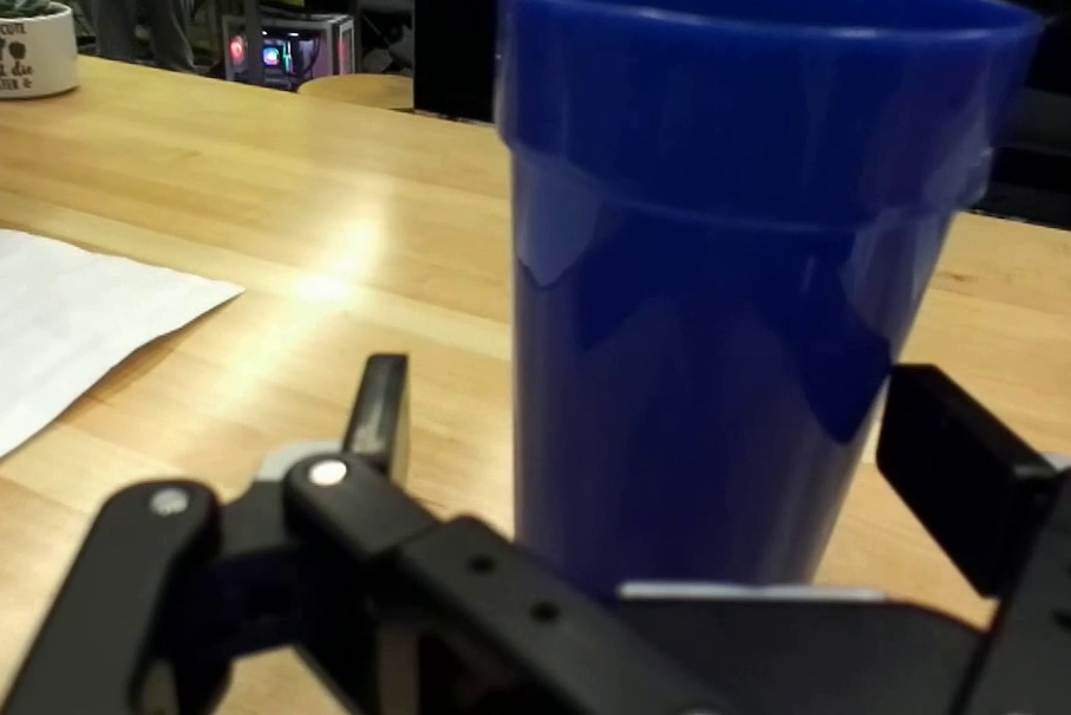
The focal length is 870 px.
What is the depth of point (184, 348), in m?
0.326
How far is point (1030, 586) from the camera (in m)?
0.088
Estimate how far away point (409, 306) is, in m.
0.368
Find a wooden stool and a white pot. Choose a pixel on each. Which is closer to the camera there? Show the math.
Wooden stool: at (370, 86), depth ≈ 212.4 cm
White pot: at (12, 54), depth ≈ 62.6 cm
Compare the depths: 62.6 < 212.4
Answer: white pot
